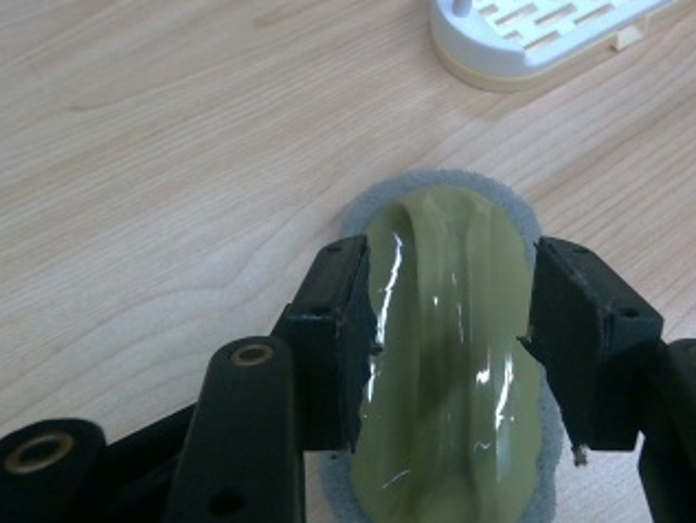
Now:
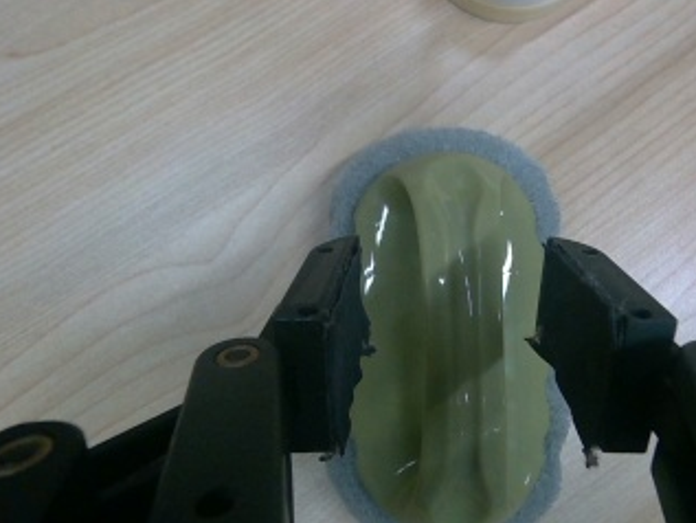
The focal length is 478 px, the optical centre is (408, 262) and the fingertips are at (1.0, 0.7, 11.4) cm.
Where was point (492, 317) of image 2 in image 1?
[481, 332]
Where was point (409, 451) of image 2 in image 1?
[402, 461]
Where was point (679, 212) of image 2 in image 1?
[662, 254]
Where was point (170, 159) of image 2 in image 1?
[198, 196]
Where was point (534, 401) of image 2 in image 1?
[526, 417]
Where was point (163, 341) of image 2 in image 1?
[174, 359]
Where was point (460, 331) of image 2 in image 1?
[451, 344]
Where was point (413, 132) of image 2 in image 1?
[416, 173]
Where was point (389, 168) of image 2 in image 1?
[394, 200]
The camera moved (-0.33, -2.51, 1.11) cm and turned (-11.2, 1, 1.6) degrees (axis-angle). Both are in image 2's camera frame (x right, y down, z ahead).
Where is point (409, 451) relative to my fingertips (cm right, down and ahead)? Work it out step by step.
Same point in image 1: (402, 461)
Lens distortion: small
Corrected for the turn = (402, 461) rotated by (11.2, -1, -1.6) degrees = (398, 359)
Disparity in y = 359 - 451 = -92 px
Pixels from centre = 359 - 262 = 97 px
Depth = (focal length * move down - pixels from centre * move ahead) / disparity = (478 * (-2.51) - 97 * 1.11) / (-92) = (-1199.78 - 107.67) / (-92) = -1307.45 / (-92) = 14.2 cm
Right of the camera = (x - centre x) * depth / focal length = (409 - 408) * 14.2 / 478 = 0.0 cm
Down from the camera = (y - centre y) * depth / focal length = (451 - 262) * 14.2 / 478 = 5.6 cm
Offset = (right, down, depth) - fingertips = (0.0, 5.6, 14.2) - (1.0, 0.7, 11.4) = (-1.0, 4.9, 2.8) cm
If I closed now, would that point be between the fingertips? no
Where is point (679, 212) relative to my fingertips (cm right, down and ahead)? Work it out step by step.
Same point in image 1: (662, 254)
Lens distortion: small
Corrected for the turn = (662, 254) rotated by (11.2, -1, -1.6) degrees = (656, 152)
Disparity in y = 152 - 212 = -60 px
Pixels from centre = 152 - 262 = -110 px
Depth = (focal length * move down - pixels from centre * move ahead) / disparity = (478 * (-2.51) - (-110) * 1.11) / (-60) = (-1199.78 - (-122.1)) / (-60) = -1077.68 / (-60) = 18.0 cm
Right of the camera = (x - centre x) * depth / focal length = (679 - 408) * 18.0 / 478 = 10.2 cm
Down from the camera = (y - centre y) * depth / focal length = (212 - 262) * 18.0 / 478 = -1.9 cm
Offset = (right, down, depth) - fingertips = (10.2, -1.9, 18.0) - (1.0, 0.7, 11.4) = (9.2, -2.6, 6.6) cm
If I closed now, would that point be between the fingertips? no
